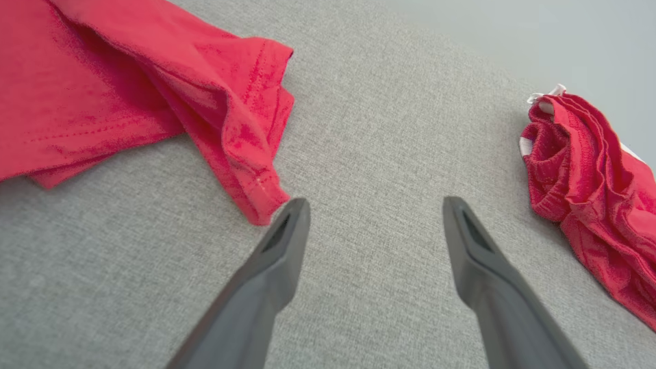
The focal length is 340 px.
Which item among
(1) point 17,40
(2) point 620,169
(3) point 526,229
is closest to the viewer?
(1) point 17,40

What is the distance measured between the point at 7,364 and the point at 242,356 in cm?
10.8

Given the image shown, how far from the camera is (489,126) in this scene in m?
0.273

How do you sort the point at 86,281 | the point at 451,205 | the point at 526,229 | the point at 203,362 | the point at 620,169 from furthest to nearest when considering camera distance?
the point at 526,229 → the point at 620,169 → the point at 86,281 → the point at 451,205 → the point at 203,362

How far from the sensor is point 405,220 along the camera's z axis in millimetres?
188

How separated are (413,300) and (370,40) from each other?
0.736 ft

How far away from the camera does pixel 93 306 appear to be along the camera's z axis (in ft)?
0.430

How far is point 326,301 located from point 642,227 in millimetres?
199

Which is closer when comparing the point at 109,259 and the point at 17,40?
the point at 109,259

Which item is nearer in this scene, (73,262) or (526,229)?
(73,262)

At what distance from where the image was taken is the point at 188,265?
146 mm

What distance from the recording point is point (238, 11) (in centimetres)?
25.1

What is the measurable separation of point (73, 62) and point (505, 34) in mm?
690

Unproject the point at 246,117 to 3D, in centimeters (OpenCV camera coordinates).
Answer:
(-3.2, -2.6, 13.7)

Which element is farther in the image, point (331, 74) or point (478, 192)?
point (331, 74)

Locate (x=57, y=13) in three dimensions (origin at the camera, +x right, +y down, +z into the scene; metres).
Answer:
(-0.132, -0.084, 0.171)

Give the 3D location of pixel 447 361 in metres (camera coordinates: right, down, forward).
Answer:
(0.055, 0.082, 0.151)

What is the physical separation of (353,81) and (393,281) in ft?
0.484

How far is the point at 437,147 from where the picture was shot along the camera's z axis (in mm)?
232

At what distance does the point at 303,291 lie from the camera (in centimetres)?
15.2

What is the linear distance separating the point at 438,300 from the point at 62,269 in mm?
161

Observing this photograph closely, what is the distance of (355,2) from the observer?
1.110 ft

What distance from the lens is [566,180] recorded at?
0.201 m
